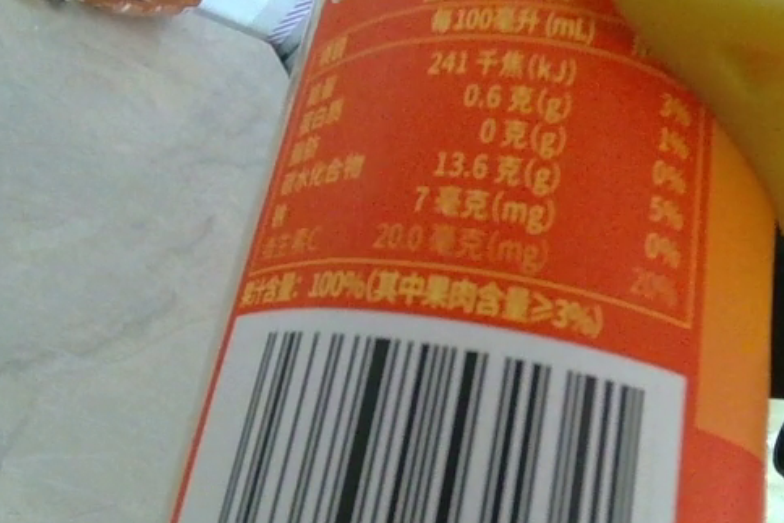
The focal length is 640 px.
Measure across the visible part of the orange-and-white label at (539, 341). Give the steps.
Real size ≈ 4.8 cm
Edge pixels: (228, 334), (767, 347)
Apparent size = √((767 − 228)² + (347 − 334)²) = 539 px
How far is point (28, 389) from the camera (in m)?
0.312
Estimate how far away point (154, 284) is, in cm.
41.1
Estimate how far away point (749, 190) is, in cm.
5.9
